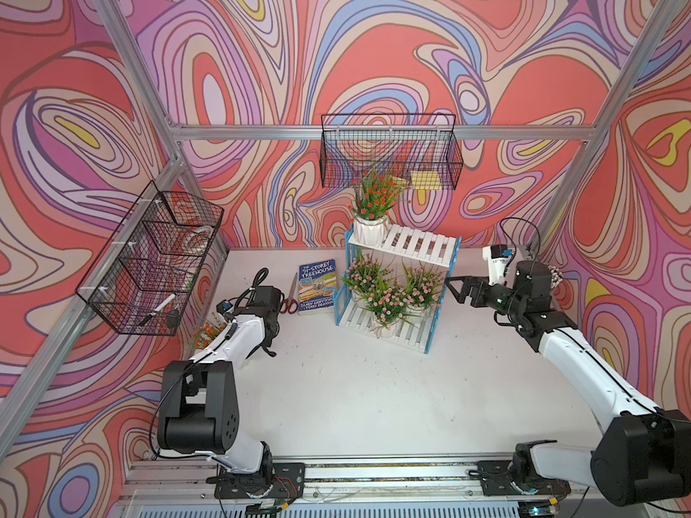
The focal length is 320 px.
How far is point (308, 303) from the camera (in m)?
1.038
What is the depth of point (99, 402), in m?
0.679
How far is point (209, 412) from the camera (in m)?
0.446
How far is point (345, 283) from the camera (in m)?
0.939
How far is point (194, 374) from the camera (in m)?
0.483
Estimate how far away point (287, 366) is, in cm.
93.3
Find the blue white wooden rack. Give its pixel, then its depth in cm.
(393, 291), 88.2 cm
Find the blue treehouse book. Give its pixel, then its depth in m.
(318, 292), 1.067 m
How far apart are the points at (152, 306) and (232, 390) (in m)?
0.418
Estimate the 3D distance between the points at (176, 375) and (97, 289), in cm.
32.8
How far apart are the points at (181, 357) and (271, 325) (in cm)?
48.8
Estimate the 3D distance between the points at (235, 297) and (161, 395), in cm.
37.7
